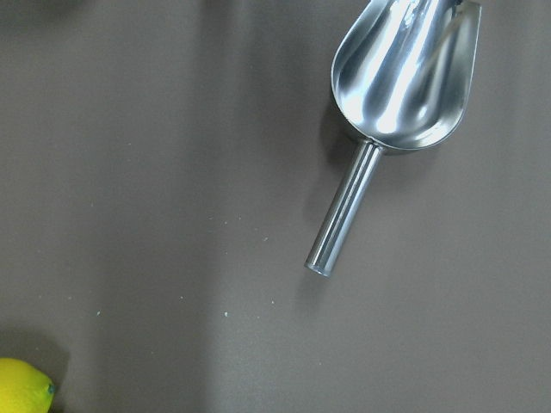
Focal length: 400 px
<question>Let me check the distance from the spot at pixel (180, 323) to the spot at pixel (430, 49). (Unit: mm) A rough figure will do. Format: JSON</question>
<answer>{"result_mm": 277}</answer>
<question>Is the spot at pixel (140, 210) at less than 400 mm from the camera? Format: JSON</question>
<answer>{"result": true}</answer>
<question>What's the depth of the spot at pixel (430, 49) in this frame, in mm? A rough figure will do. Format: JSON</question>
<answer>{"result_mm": 289}</answer>
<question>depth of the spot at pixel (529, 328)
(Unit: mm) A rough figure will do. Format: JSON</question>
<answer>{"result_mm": 315}</answer>
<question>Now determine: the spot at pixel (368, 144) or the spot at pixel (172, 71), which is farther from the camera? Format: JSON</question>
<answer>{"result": "spot at pixel (172, 71)"}</answer>
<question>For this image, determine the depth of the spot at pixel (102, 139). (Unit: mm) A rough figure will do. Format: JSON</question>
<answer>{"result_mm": 304}</answer>
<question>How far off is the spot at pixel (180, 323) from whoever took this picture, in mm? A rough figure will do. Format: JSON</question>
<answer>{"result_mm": 308}</answer>
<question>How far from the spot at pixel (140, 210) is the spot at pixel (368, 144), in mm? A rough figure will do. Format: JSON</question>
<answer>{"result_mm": 176}</answer>
